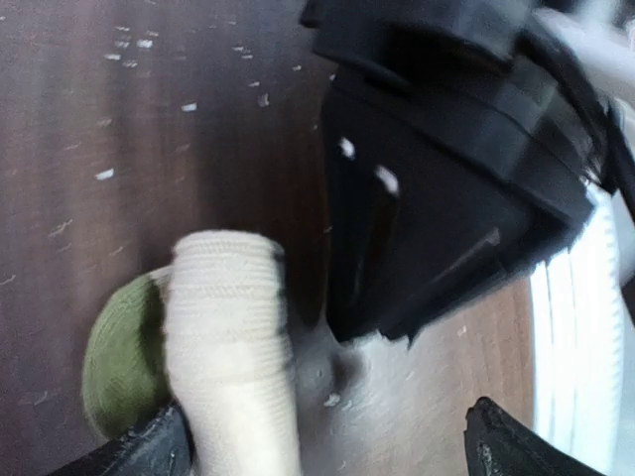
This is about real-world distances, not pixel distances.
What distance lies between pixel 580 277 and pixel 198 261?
235 mm

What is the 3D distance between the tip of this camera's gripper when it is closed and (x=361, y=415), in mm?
41

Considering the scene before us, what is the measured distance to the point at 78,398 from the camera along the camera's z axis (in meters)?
0.092

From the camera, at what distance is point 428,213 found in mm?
62

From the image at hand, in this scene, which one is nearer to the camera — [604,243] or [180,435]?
[180,435]

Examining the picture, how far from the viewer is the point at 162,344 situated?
0.100 metres

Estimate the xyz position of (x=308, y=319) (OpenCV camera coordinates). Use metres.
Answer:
(-0.007, 0.027, 0.124)

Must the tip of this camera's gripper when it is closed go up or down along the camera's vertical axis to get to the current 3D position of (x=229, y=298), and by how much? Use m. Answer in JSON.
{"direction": "up", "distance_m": 0.039}

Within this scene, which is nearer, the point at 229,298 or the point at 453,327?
the point at 229,298

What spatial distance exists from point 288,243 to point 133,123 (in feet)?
0.256

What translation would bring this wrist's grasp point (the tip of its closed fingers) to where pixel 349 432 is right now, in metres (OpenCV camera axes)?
(0.009, 0.024, 0.032)

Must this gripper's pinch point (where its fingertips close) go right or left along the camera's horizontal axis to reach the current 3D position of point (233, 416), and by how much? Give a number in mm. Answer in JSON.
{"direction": "left", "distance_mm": 27}

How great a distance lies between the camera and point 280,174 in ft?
0.414

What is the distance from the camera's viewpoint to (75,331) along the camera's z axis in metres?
0.095

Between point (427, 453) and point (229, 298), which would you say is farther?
point (427, 453)

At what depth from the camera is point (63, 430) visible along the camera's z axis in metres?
0.088

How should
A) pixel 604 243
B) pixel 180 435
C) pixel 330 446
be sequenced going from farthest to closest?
1. pixel 604 243
2. pixel 330 446
3. pixel 180 435

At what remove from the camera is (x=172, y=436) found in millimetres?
80

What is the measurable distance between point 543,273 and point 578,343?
0.071 metres

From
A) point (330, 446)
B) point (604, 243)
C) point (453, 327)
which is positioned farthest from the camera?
point (604, 243)

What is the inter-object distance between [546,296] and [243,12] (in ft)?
0.744

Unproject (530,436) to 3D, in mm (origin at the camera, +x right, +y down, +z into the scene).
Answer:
(51, 47, 64)

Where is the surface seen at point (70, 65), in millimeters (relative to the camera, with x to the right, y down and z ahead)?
(-110, -78, 100)

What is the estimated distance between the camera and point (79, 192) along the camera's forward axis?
0.328ft

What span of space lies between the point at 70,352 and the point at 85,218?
0.050 metres

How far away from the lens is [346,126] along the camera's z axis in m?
0.079
